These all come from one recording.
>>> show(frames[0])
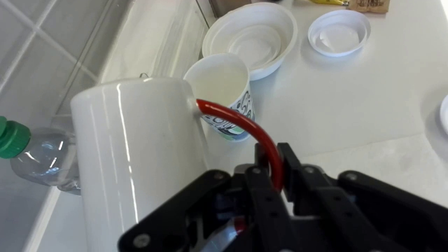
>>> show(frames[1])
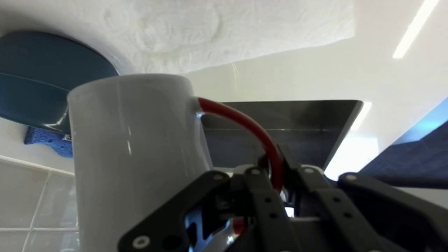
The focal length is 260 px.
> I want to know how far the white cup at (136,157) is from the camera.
Somewhere near 12.3 centimeters.
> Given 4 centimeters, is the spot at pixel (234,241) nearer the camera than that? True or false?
False.
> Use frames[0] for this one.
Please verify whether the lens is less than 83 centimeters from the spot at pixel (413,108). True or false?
True.
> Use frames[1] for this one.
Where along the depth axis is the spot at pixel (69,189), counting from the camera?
That's 50.4 centimeters.
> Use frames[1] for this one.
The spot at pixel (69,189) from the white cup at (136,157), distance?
Just about 47.7 centimeters.
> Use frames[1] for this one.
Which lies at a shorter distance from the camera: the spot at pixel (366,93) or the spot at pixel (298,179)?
The closer one is the spot at pixel (298,179).
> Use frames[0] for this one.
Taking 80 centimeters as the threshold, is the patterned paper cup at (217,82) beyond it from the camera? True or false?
False.
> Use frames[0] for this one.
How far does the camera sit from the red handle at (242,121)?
Approximately 15.1 centimeters.
